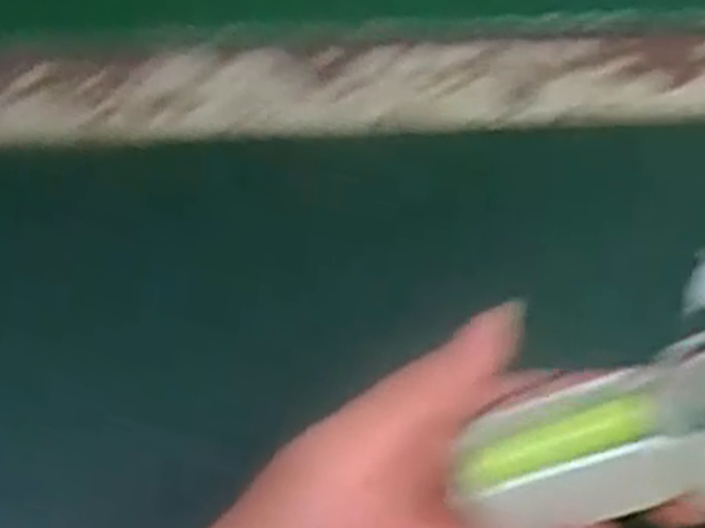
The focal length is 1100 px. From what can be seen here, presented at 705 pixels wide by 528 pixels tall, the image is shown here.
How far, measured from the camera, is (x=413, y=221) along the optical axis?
0.595m

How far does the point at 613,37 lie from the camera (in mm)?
469

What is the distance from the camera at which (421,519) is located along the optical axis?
0.314 m

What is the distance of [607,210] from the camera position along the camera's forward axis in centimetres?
62.5

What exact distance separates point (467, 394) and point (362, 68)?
0.187 m

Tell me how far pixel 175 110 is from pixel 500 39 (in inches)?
5.34

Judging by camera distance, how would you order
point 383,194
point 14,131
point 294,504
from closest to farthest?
point 294,504
point 14,131
point 383,194

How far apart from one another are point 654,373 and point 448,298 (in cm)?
29.2

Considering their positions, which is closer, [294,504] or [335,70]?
[294,504]

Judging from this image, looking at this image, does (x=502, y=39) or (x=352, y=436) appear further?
(x=502, y=39)

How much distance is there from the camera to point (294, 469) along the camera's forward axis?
301 millimetres

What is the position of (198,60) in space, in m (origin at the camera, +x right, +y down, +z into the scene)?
(-0.064, -0.083, 0.454)

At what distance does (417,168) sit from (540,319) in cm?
11.6

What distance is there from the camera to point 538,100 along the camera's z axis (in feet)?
1.479

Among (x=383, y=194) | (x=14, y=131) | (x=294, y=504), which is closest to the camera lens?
(x=294, y=504)

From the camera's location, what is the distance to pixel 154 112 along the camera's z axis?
440 mm

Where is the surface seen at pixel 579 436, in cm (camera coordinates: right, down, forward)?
(6.3, 5.0, 31.7)

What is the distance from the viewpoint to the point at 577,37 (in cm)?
47.0

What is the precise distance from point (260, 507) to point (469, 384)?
0.223 feet

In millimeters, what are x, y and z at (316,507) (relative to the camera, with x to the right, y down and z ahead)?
(-11, 68, 300)

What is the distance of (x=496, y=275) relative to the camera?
0.616 meters

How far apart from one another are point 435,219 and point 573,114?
15.9cm

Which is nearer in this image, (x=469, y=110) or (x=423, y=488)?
(x=423, y=488)
